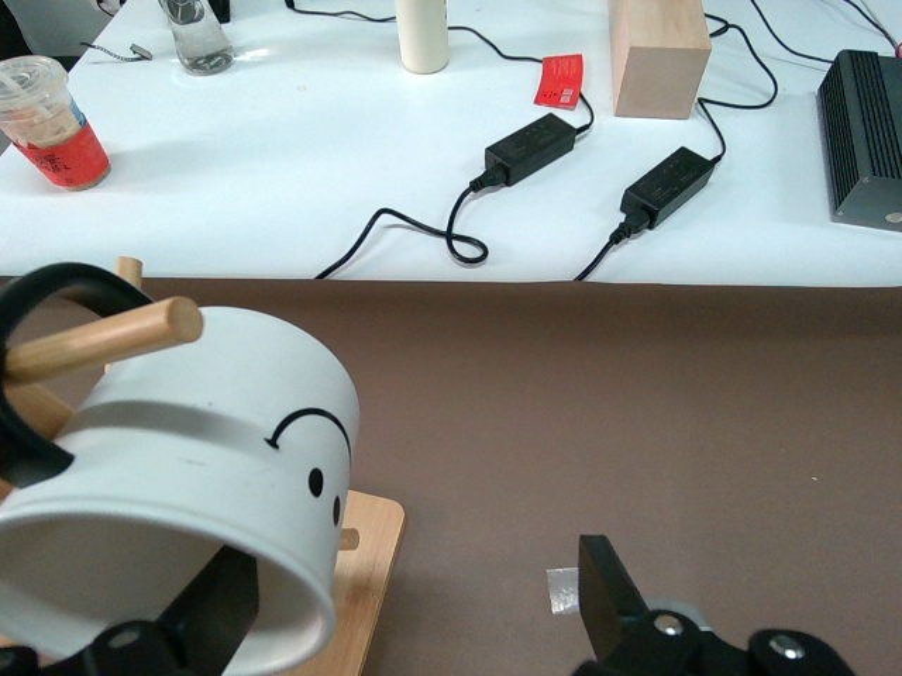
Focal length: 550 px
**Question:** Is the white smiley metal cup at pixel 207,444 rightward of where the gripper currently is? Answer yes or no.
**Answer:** No

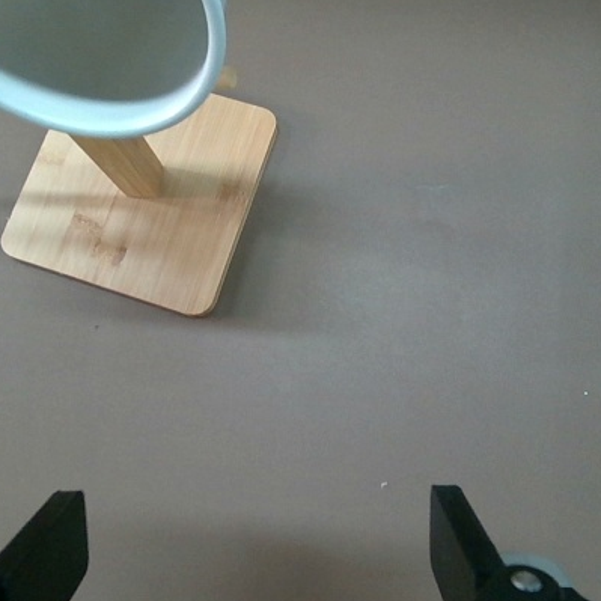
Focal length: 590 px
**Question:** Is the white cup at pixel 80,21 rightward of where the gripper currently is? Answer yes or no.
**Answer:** No

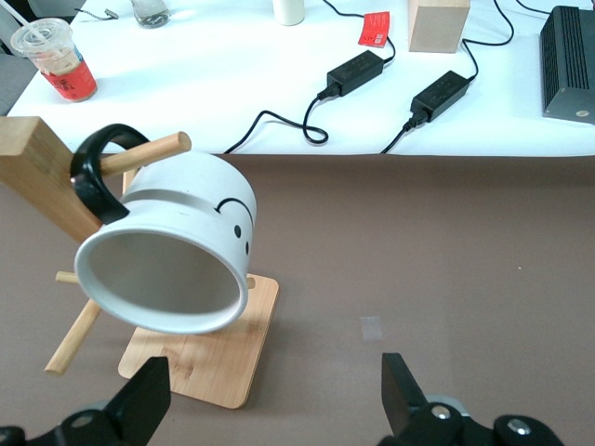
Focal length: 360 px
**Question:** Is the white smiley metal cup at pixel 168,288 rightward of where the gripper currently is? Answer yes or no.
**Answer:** No

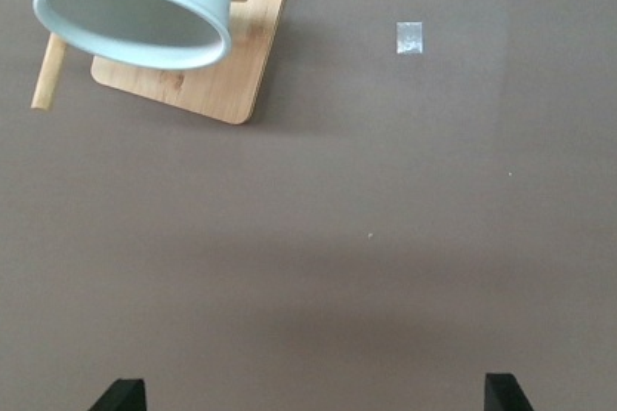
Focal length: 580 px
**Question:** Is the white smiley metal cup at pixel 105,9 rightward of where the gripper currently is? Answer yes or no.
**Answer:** No

